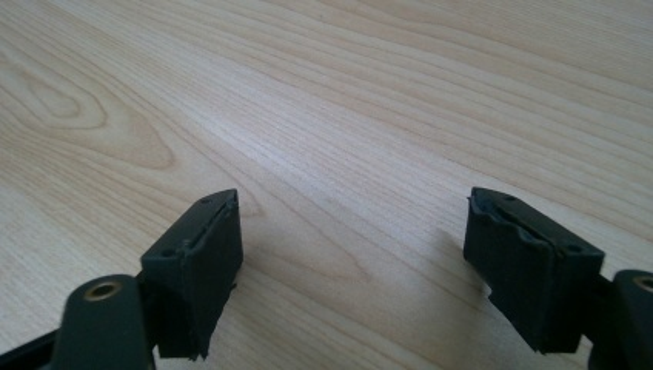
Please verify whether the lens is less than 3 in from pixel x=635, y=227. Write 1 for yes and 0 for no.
0
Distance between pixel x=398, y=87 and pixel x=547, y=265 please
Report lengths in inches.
3.9 in
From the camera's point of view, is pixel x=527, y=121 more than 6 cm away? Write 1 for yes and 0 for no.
1
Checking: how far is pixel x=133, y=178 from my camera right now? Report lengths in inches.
4.7 in
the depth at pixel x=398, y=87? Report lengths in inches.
5.7 in
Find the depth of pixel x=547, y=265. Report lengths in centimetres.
6.3 cm
